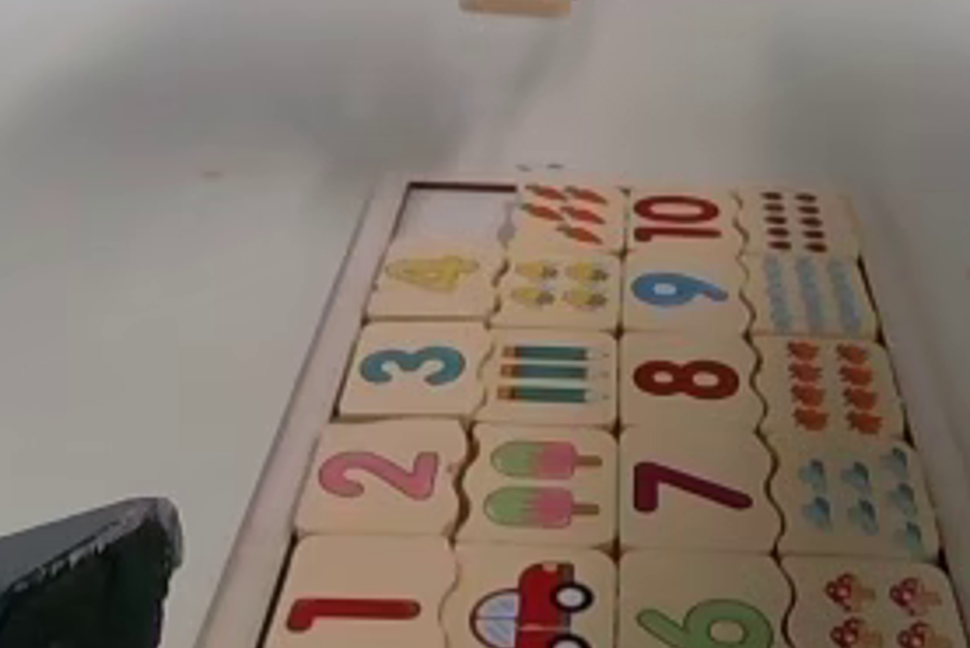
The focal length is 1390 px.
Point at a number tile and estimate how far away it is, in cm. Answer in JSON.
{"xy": [534, 607], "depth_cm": 22.5}
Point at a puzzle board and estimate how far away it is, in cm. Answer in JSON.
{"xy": [611, 509], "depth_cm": 24.6}
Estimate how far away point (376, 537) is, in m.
0.239
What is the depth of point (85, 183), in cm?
36.6
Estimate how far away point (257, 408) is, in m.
0.278
